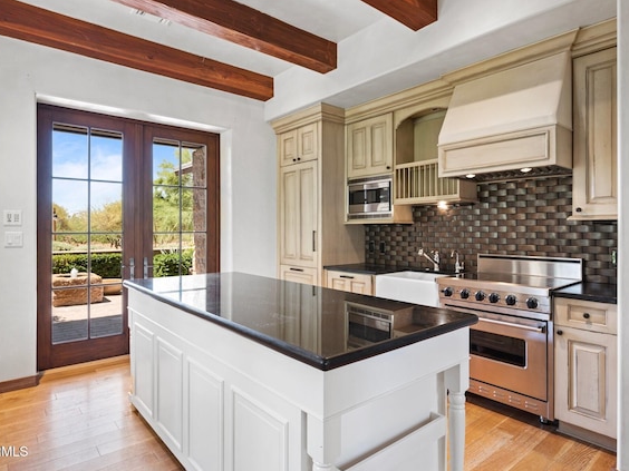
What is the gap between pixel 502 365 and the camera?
272cm

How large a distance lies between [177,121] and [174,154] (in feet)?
1.18

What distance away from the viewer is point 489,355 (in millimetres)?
2809

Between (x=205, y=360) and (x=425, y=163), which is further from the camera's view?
(x=425, y=163)

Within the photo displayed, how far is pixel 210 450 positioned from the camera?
170 centimetres

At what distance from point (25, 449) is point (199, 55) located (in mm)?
3361

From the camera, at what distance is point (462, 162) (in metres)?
2.98

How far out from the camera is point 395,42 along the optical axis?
3.11 meters

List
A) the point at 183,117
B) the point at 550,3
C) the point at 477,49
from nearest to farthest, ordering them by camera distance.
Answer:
the point at 550,3, the point at 477,49, the point at 183,117

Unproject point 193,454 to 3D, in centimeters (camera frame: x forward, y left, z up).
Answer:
(183, 57, -103)

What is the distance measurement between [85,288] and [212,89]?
238cm

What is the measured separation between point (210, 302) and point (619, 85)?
7.62ft

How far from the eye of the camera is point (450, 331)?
1.45 metres

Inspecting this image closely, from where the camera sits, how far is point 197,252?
14.3 feet

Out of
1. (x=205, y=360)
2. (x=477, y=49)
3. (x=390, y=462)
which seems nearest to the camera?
(x=390, y=462)

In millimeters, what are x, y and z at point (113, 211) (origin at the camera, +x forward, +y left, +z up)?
(3767, 1957, 238)

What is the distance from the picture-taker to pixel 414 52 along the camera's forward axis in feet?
9.78

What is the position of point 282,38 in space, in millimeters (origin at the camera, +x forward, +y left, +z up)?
(3145, 257, 1581)

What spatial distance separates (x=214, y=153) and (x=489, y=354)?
343cm

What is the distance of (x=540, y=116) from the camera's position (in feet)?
8.35

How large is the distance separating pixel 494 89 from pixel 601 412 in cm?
219

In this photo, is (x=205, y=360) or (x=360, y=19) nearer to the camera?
(x=205, y=360)

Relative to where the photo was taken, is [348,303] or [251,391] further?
[348,303]
